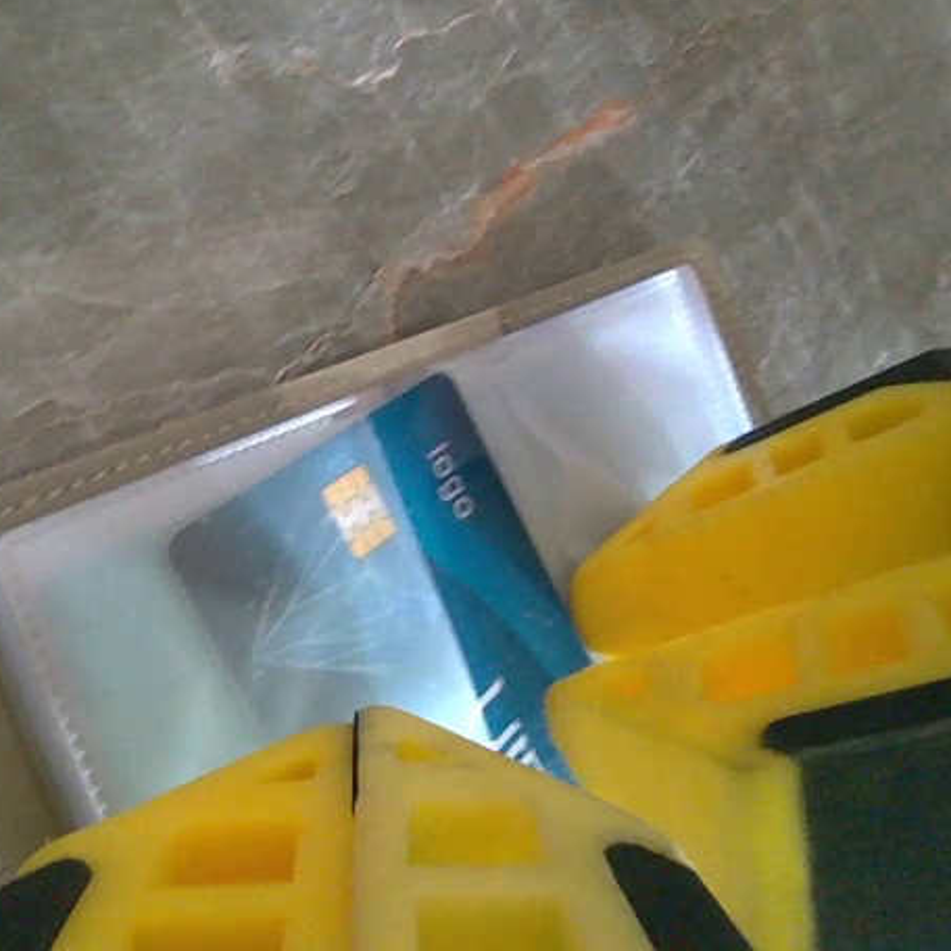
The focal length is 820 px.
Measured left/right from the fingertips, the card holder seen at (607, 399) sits 4.3 cm to the right.
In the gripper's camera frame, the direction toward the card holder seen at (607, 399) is up.
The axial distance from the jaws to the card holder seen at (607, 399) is 7.1 cm.
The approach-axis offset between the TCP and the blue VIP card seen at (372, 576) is 2.7 cm.
